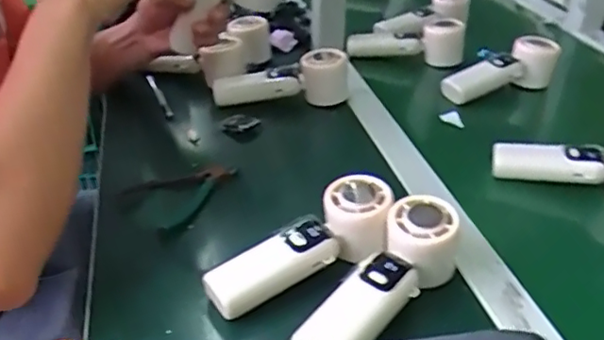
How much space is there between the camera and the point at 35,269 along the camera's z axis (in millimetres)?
396

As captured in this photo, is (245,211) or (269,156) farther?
(269,156)

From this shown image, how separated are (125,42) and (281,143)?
210mm

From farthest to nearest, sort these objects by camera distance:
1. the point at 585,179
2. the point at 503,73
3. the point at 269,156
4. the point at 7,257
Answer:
the point at 503,73
the point at 269,156
the point at 585,179
the point at 7,257

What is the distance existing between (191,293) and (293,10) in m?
0.574

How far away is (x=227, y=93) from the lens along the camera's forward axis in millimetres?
704

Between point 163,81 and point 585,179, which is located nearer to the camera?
point 585,179

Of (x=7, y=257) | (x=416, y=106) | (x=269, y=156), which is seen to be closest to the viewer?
(x=7, y=257)

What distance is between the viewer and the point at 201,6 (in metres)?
0.598

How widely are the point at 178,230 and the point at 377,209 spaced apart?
181 millimetres

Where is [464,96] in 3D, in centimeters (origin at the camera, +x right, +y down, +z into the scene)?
(20.3, -9.1, 73.6)

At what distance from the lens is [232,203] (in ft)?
1.930

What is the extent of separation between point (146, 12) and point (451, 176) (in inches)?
17.94

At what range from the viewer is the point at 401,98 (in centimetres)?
87.6

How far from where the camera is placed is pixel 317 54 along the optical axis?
718 millimetres

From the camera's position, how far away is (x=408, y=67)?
0.874 meters

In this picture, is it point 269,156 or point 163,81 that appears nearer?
point 269,156

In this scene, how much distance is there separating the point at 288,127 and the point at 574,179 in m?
0.313

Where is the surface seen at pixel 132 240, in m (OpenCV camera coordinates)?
(-0.150, 0.062, 0.521)

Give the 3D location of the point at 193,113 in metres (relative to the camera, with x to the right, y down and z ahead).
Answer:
(-0.134, -0.070, 0.732)

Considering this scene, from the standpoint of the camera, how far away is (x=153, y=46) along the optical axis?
674mm

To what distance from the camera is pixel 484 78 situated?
0.741 meters

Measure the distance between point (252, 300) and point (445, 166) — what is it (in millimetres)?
448
